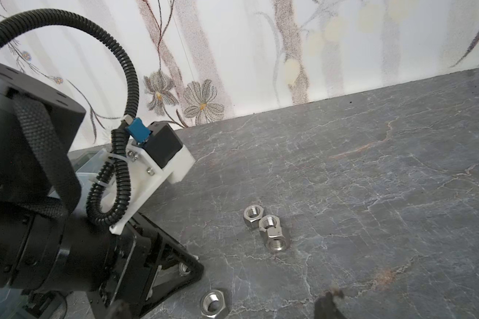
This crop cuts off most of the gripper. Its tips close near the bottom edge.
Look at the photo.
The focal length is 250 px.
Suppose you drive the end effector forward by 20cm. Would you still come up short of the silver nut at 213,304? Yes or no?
No.
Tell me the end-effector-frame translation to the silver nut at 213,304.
Left by 0.3cm, down by 12.6cm and forward by 10.2cm.
